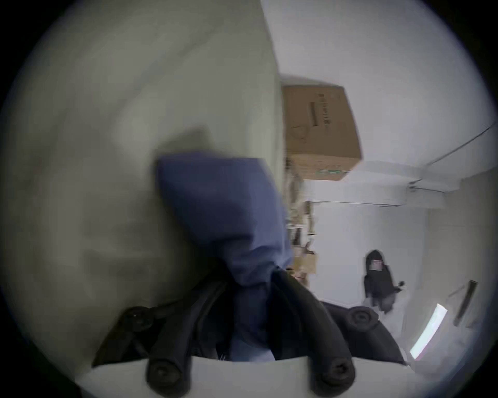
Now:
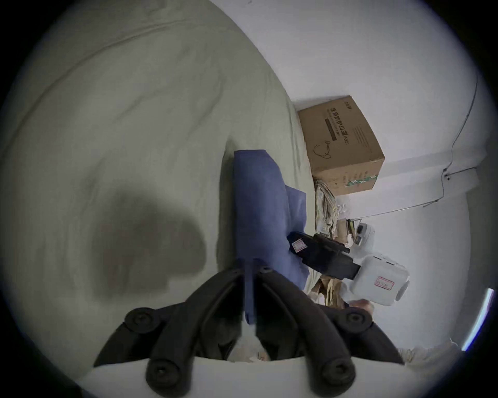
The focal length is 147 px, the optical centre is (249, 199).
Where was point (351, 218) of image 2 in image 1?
[311, 200]
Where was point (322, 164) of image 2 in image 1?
[296, 147]
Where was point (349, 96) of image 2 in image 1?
[342, 88]
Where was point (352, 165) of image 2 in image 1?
[327, 156]
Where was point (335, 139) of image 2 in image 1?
[316, 125]
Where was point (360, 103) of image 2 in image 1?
[350, 97]
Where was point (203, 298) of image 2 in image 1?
on the gripper
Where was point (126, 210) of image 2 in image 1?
moved
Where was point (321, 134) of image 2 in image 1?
[302, 116]
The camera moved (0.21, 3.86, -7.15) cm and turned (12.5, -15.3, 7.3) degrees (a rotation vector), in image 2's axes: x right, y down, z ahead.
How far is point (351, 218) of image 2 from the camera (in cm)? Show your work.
In image 1: (311, 200)
Lens distortion: too large to triangulate
Depth ≈ 253.0 cm
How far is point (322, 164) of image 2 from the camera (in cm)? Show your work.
In image 1: (296, 147)
Lens distortion: too large to triangulate
Depth ≈ 82.8 cm
